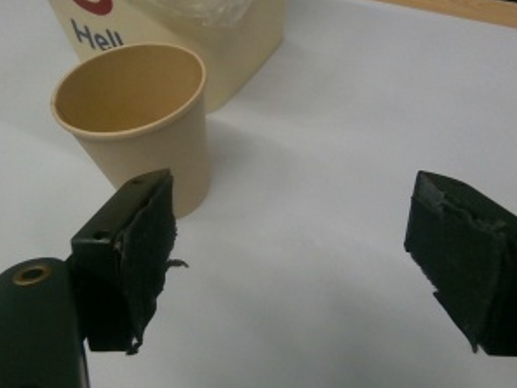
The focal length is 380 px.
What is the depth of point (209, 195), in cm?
23.9
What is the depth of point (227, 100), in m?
0.294
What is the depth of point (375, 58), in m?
0.325
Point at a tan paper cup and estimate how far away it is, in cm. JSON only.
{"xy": [127, 100], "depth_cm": 22.3}
